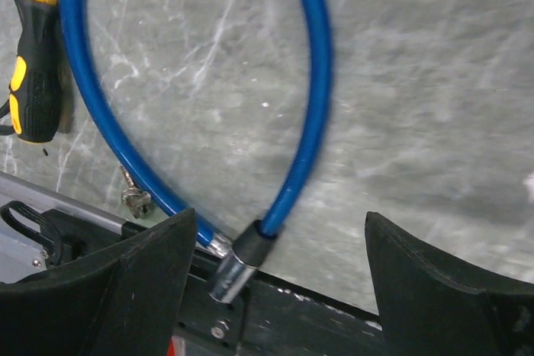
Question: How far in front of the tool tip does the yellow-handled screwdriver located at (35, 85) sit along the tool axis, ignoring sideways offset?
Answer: Roughly 0.109 metres ahead of the tips.

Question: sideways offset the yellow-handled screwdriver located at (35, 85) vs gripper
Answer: 0.170 metres to the left, roughly.

